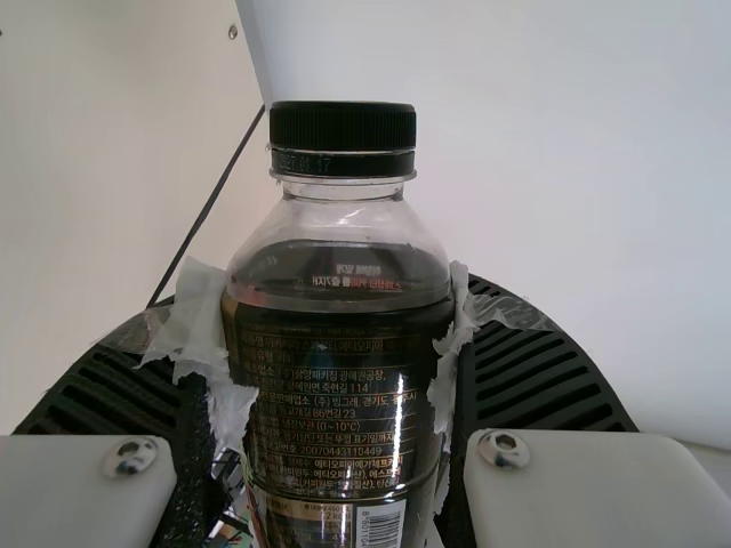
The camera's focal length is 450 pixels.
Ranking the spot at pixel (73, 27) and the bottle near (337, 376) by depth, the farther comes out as the spot at pixel (73, 27).
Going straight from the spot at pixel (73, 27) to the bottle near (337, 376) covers 31.4 centimeters.
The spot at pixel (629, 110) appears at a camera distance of 42.9 centimeters.
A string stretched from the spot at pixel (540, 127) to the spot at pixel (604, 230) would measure 19.0 centimeters.
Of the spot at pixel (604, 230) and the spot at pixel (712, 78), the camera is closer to the spot at pixel (712, 78).
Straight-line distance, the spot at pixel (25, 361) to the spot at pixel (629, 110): 60.0 centimeters.
